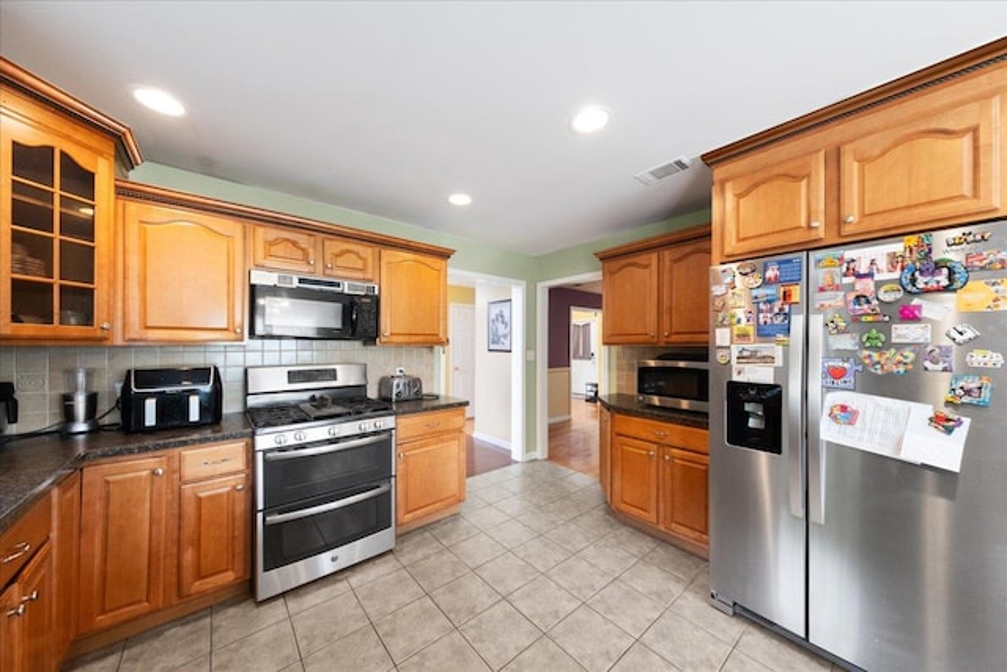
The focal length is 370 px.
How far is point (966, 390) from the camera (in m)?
1.29
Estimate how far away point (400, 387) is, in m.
3.02
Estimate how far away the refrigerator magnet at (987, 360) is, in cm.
126.3
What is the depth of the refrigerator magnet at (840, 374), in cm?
154.0
